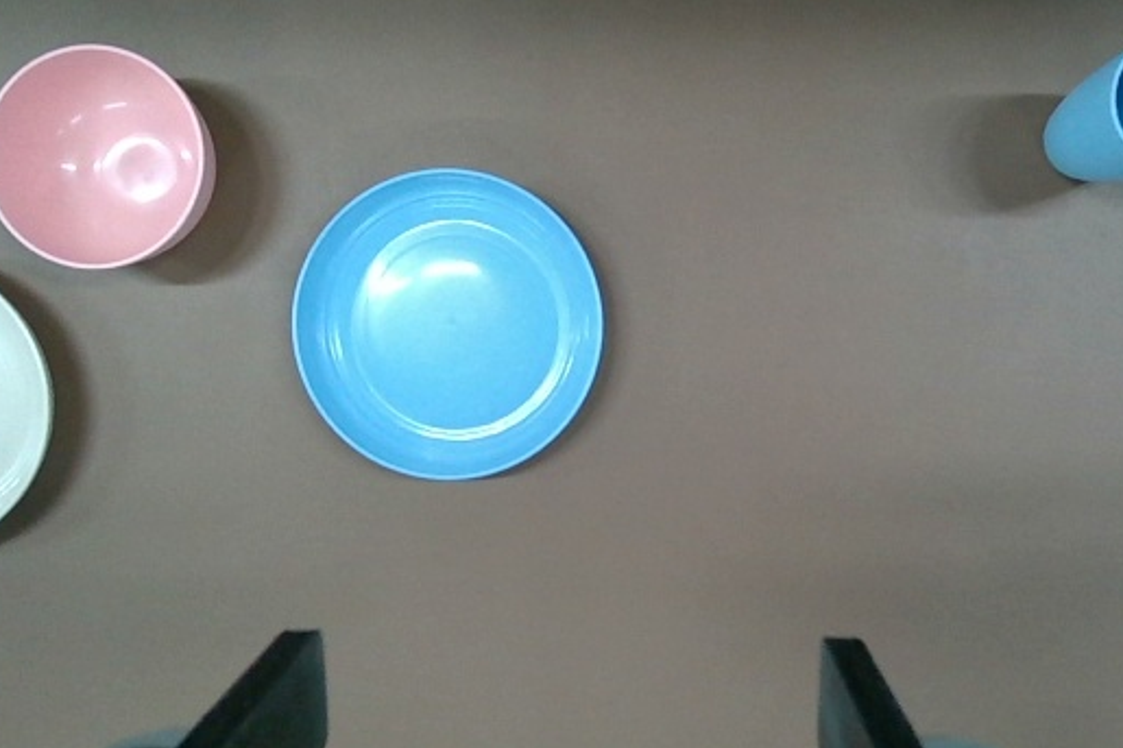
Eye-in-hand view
Would the blue plate at [448, 302] go between two walls 90 millimetres apart? Return a boolean.
Answer: False
What's the distance from my viewpoint to the pink bowl at [94, 140] in mm? Just the number.
Answer: 543
